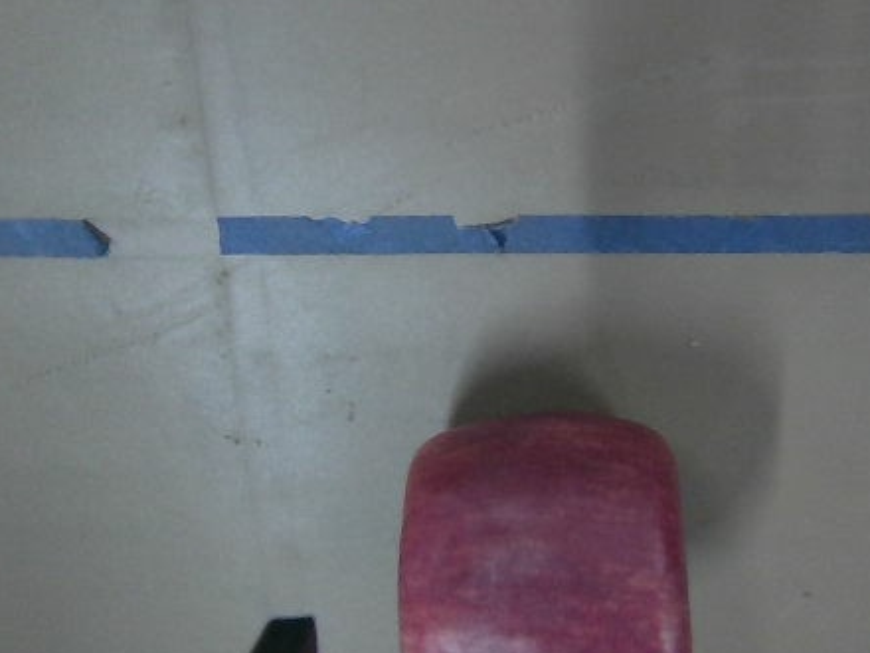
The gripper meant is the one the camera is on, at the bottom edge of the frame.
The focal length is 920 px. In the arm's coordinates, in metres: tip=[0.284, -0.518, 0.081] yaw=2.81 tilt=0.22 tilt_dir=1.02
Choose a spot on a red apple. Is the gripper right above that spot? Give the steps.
Red apple: pixel (544, 572)
Where the gripper would land: (587, 510)
Error right in the picture ≈ -0.009 m
Error up in the picture ≈ -0.010 m
Picture right, in the arm's axes = (cos(yaw), sin(yaw)) = (cos(2.81), sin(2.81)) = (-0.946, 0.326)
Picture up, in the arm's axes = (-sin(yaw), cos(yaw)) = (-0.326, -0.946)
Move = error right · picture right + error up · picture up = -0.009 · (-0.946, 0.326) + (-0.010) · (-0.326, -0.946) = (0.012, 0.007) m
Goal = tip + move = (0.284, -0.518) + (0.012, 0.007) = (0.296, -0.511) m
Distance to move = √(0.012² + 0.007²) = 0.014 m
Lined up (within 0.02 m)? 0.014 < 0.02, so yes
